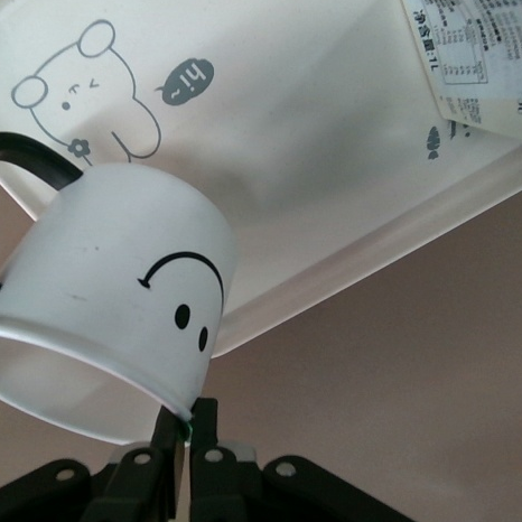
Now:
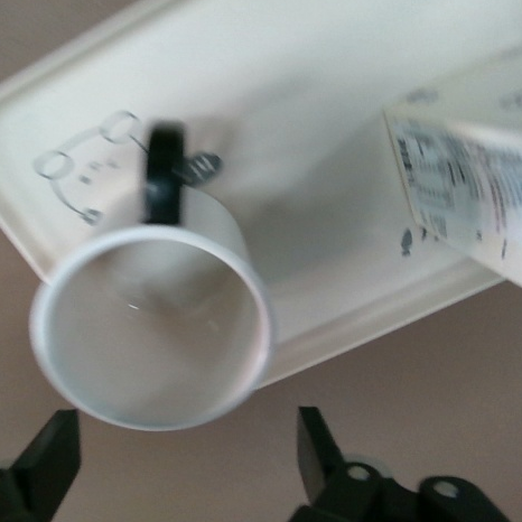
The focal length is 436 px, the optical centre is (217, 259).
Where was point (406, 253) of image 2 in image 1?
[433, 155]
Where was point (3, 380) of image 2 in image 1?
hidden
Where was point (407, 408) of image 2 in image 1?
[446, 334]
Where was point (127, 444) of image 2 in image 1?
hidden
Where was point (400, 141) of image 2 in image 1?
[416, 13]
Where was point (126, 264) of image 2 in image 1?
hidden
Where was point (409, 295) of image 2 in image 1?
[440, 204]
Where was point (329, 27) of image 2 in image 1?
out of view
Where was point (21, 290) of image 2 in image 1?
[17, 238]
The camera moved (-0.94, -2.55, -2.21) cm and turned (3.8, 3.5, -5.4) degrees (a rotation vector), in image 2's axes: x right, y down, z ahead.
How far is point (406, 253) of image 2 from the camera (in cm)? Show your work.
Same point in image 1: (433, 155)
Lens distortion: small
Corrected for the turn = (433, 155) rotated by (-3.8, -3.5, 5.4) degrees = (406, 206)
Disparity in y = 206 - 253 = -47 px
Pixels from centre = 206 - 259 = -53 px
Depth = (focal length * move down - pixels from centre * move ahead) / disparity = (436 * (-2.55) - (-53) * (-2.21)) / (-47) = (-1111.8 - 117.13) / (-47) = -1228.93 / (-47) = 26.1 cm
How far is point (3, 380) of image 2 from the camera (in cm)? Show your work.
Same point in image 1: hidden, so can't triangulate
Estimated depth ~ 28.2 cm
